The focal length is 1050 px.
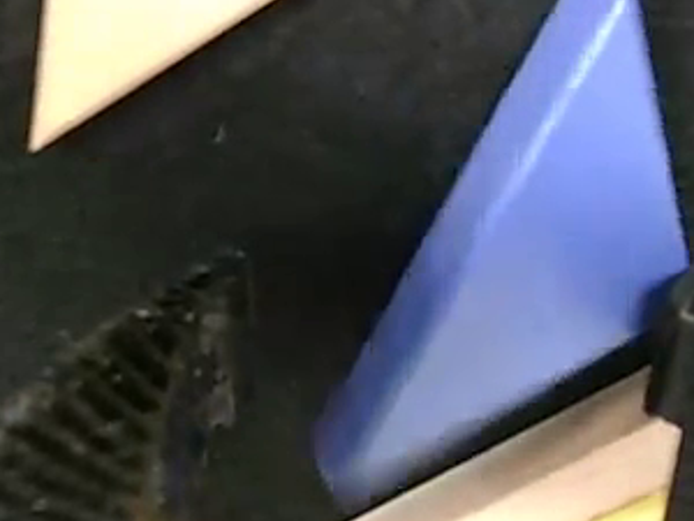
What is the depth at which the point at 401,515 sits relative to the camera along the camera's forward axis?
144 millimetres

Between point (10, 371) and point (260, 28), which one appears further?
point (10, 371)

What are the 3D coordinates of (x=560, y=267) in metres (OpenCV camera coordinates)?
(0.024, 0.001, 0.119)

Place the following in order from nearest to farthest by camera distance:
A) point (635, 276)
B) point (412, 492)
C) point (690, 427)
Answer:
point (690, 427) → point (635, 276) → point (412, 492)

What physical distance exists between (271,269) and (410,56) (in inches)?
1.28

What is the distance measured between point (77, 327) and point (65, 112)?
3.3cm

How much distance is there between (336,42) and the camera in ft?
0.360

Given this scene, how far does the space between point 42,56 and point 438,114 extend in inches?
1.68

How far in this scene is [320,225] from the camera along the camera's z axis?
0.124 meters

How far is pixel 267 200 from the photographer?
121mm

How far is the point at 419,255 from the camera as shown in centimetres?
12.4

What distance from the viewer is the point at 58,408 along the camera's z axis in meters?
0.102

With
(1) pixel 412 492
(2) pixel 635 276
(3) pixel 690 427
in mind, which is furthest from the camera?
(1) pixel 412 492

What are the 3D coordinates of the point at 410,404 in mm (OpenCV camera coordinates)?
(8, 17, 130)

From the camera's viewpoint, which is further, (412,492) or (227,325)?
(412,492)

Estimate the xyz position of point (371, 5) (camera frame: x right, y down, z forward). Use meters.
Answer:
(0.003, -0.026, 0.107)

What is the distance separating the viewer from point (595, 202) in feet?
0.375

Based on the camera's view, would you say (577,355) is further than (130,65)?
Yes

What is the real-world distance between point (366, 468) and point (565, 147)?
0.167 feet

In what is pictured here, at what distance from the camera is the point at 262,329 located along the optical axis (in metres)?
0.133

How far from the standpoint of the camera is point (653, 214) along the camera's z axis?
0.117 m
